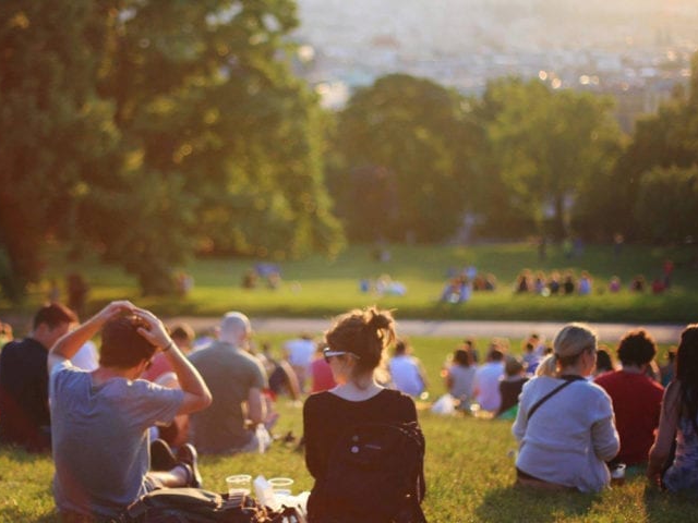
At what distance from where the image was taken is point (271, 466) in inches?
378

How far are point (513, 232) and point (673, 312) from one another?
160 feet

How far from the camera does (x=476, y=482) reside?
899cm

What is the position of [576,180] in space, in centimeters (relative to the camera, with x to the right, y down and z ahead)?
(766, -274, 3780)

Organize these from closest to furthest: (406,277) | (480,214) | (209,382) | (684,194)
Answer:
(209,382) < (684,194) < (406,277) < (480,214)

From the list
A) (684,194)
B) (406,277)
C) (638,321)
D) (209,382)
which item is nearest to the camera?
(209,382)

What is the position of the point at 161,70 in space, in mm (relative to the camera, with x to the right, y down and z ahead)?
(-5535, -5666, 32670)

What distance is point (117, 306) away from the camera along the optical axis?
21.4 feet

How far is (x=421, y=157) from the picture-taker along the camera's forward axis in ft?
252

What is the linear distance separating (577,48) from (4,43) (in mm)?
13963

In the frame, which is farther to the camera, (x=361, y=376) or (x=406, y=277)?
(x=406, y=277)

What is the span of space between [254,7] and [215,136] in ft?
13.4

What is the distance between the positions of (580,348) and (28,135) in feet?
71.3

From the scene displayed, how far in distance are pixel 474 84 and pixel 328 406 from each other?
211 feet

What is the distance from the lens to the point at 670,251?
19075 mm

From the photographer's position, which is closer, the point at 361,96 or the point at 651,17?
the point at 651,17

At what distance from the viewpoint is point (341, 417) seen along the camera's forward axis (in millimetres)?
5972

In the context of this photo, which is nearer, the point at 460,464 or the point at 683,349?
the point at 683,349

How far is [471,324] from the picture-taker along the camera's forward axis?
3262cm

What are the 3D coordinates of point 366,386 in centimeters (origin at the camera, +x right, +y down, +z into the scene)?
(10, 68, 604)

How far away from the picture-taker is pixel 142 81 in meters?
32.8

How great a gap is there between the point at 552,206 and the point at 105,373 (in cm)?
4887

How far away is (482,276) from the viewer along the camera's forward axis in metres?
48.6
